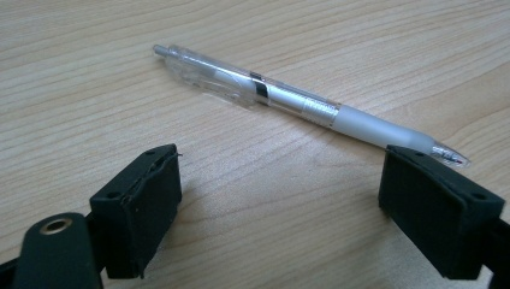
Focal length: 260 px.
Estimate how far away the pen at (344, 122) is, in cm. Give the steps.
True size ≈ 14.7 cm
Endpoints: (165, 59), (467, 165)
Size in pixels = √((467 − 165)² + (165 − 59)²) = 320 px
Distance = focal length × true size ÷ size in pixels = 260 × 14.7 ÷ 320 = 11.9 cm
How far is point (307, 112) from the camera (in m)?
0.117
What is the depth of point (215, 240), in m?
0.098
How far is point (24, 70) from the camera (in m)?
0.135
